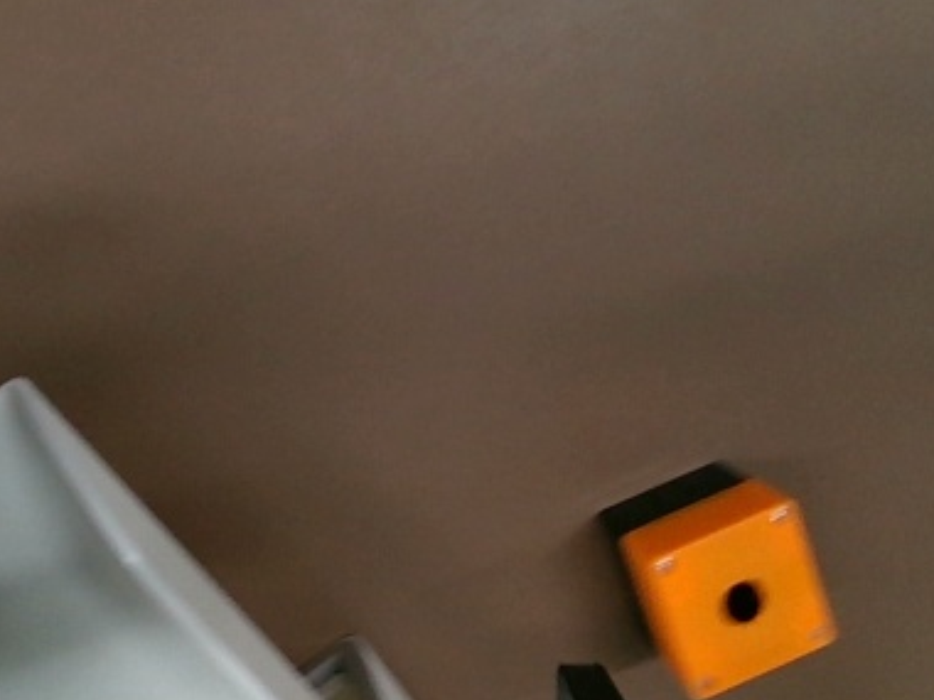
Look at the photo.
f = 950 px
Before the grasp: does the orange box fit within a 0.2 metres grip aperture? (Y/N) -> Y.
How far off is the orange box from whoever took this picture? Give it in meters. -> Approximately 0.430 metres.
